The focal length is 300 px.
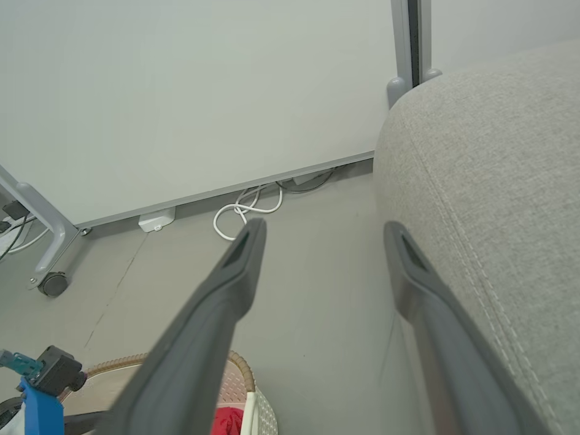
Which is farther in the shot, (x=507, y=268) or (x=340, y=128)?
(x=340, y=128)

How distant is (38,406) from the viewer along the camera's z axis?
26.0 centimetres

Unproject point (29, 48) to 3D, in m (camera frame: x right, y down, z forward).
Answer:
(-0.501, -0.325, 0.601)

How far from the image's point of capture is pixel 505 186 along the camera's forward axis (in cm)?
17.2

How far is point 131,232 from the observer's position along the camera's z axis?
3.131 ft

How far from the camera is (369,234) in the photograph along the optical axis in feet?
2.150

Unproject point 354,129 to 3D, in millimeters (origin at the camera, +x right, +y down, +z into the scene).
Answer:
(151, -208, 697)

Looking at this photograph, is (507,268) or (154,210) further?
(154,210)

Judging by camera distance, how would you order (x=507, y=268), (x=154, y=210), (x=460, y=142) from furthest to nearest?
(x=154, y=210), (x=460, y=142), (x=507, y=268)

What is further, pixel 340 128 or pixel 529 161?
pixel 340 128

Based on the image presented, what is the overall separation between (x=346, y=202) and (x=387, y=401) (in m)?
0.452

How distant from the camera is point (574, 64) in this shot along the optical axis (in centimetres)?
22.4

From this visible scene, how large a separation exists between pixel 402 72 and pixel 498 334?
60.8 cm

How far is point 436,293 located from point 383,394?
0.447 metres

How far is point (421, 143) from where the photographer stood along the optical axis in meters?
0.258

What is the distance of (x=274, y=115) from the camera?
26.82 inches

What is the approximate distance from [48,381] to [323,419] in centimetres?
34.0

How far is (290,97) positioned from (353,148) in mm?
199

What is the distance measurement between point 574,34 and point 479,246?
703 mm

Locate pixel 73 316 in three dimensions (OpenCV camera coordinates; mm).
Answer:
(-519, 239, 769)

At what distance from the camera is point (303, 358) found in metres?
0.511

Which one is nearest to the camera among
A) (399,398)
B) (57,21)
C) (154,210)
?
(399,398)

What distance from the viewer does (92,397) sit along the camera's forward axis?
436mm
